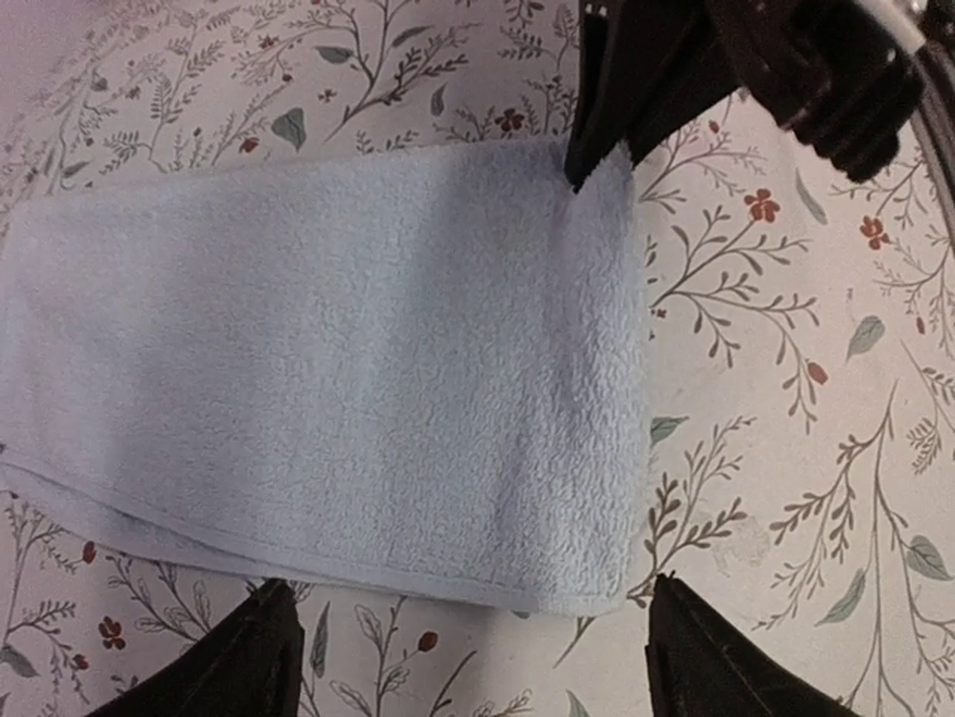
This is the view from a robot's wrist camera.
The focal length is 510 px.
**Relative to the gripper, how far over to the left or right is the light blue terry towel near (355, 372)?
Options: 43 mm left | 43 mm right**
43 mm left

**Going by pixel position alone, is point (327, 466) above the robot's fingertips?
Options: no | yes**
yes

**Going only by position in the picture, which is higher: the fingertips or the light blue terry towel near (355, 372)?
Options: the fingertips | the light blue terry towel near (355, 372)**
the light blue terry towel near (355, 372)

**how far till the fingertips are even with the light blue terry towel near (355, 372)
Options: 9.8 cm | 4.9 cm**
9.8 cm

